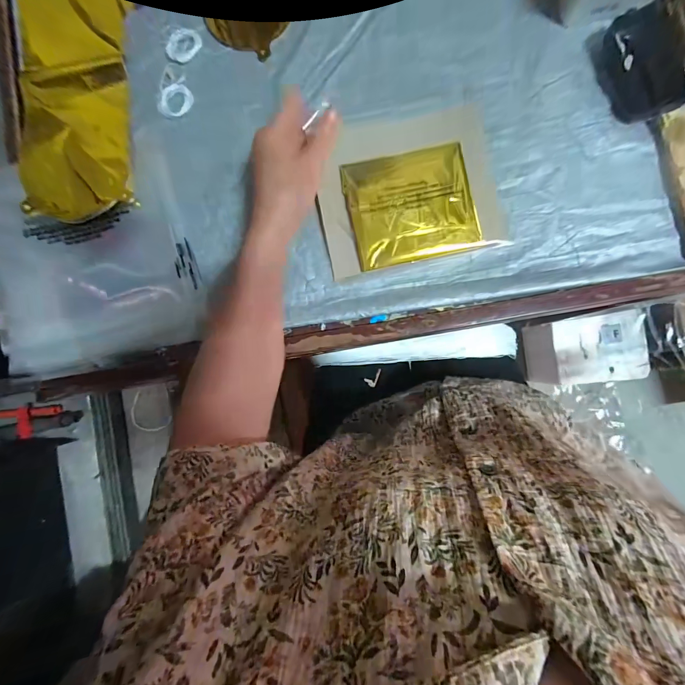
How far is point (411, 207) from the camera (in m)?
0.363
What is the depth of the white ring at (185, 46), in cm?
40.4
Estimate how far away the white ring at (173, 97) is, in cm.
40.0
